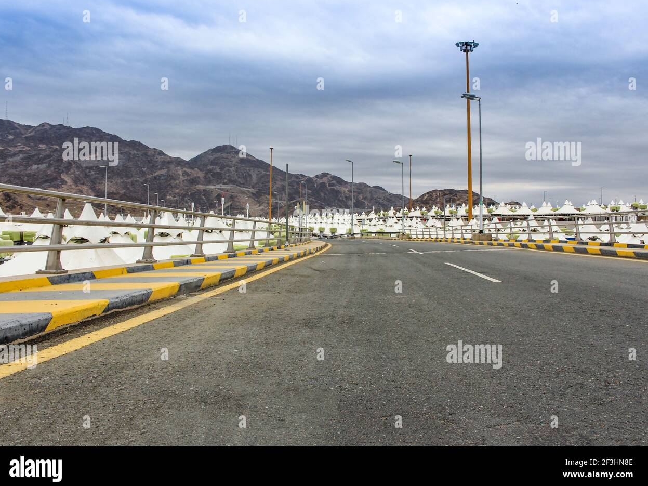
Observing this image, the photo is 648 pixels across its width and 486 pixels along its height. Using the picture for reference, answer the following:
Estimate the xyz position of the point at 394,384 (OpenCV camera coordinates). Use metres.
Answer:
(0.46, 0.93, 3.10)

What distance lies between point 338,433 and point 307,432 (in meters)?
0.16

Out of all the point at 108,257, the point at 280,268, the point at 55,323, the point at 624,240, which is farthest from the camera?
the point at 624,240

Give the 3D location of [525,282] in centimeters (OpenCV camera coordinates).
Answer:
(351, 69, 821)

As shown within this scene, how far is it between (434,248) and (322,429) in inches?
828

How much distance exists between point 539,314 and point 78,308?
5.00 meters

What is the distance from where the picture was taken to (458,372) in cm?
336

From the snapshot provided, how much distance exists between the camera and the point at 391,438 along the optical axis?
2.32 meters

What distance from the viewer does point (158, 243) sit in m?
8.93

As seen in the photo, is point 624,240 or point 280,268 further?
point 624,240

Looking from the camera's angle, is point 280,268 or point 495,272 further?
point 280,268

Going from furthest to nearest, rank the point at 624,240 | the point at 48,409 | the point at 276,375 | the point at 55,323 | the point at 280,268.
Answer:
the point at 624,240 > the point at 280,268 > the point at 55,323 > the point at 276,375 > the point at 48,409

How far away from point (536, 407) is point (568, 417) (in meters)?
0.18

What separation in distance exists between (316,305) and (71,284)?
353cm

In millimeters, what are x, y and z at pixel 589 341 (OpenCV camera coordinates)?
(2336, 865, 4142)

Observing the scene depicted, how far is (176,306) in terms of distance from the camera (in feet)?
19.7

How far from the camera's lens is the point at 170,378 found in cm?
317

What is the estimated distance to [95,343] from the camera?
4025 mm

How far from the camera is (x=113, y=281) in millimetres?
7209

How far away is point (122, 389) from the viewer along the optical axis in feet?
9.63

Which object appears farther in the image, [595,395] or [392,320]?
[392,320]

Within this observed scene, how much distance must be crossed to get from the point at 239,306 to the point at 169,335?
1709 millimetres

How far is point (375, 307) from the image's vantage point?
5952 millimetres
